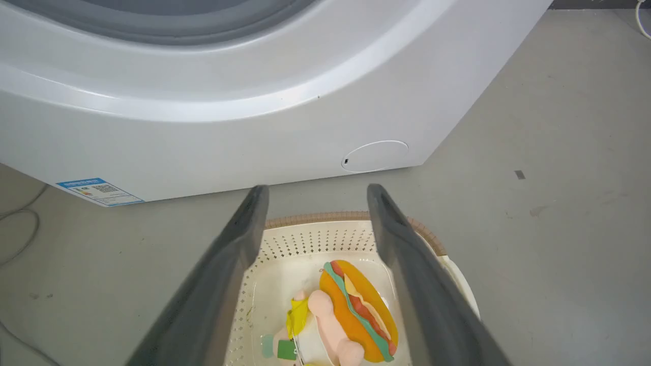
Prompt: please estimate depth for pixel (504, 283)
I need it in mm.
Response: 416 millimetres

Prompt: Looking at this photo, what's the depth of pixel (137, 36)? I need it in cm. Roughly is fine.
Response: 20 centimetres

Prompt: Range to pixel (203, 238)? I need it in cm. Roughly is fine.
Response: 46 centimetres

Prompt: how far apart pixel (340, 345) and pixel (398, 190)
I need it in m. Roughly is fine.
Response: 0.29 metres

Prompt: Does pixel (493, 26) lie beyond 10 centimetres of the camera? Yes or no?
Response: yes

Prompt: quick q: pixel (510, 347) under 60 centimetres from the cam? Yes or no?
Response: yes

